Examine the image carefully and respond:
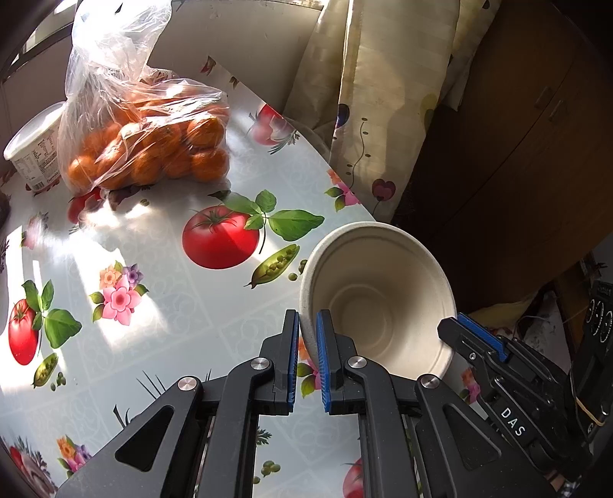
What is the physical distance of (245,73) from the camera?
38.1cm

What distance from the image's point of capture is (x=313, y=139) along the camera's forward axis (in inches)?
19.61

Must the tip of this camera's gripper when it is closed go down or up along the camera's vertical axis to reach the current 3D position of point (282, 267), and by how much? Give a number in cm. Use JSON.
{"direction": "up", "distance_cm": 2.5}

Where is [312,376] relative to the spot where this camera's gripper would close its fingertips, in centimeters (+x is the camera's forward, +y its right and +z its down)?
(2.5, 0.6, 5.3)

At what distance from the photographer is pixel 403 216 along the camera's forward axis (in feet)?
1.99

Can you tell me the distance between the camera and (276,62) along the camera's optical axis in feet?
1.28

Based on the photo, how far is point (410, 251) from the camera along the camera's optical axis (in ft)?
0.57

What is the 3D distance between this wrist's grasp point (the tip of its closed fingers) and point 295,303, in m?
0.05

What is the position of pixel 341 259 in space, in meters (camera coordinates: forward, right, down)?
(0.167, 0.026, 0.002)

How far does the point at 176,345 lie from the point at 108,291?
3.02 inches

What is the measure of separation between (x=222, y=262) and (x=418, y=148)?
34.9 cm

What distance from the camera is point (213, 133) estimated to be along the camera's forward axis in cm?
19.2

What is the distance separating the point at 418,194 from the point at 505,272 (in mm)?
444

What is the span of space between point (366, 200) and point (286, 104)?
1.104 feet

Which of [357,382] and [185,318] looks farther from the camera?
[185,318]

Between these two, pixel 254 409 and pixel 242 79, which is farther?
pixel 242 79

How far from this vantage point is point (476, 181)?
583mm

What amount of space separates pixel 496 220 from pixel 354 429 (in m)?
0.77

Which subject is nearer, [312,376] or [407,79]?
[312,376]

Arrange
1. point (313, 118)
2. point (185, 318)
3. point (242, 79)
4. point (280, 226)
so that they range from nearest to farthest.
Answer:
point (185, 318) < point (280, 226) < point (242, 79) < point (313, 118)

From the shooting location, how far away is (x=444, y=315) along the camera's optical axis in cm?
15.6

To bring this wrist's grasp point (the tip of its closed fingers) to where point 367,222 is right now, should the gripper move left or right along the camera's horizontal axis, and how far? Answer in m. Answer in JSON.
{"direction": "right", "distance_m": 0.046}

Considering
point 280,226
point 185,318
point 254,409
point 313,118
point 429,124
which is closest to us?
point 254,409

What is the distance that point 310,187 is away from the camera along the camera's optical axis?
23.6cm

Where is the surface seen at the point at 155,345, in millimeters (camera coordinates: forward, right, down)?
(136, -108, 64)

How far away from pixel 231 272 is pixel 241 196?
3.26 inches

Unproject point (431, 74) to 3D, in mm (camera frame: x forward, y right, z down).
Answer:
(228, 186, -268)
